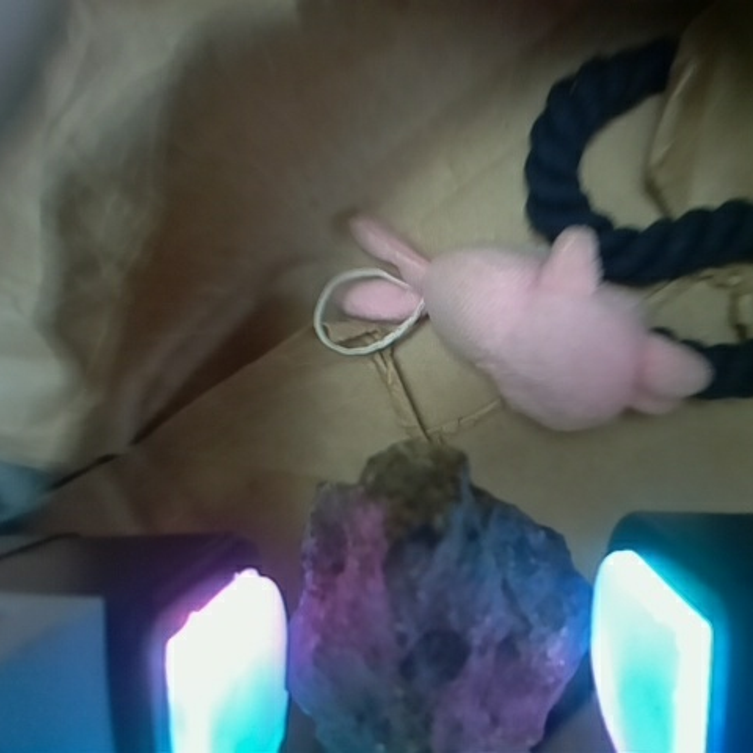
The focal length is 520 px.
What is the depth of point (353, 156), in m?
0.149
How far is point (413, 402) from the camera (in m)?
0.170
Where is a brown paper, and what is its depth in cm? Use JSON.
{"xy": [170, 237], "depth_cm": 13.6}
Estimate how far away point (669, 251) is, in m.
0.141
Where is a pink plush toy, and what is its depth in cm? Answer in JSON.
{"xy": [540, 320], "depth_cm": 12.7}
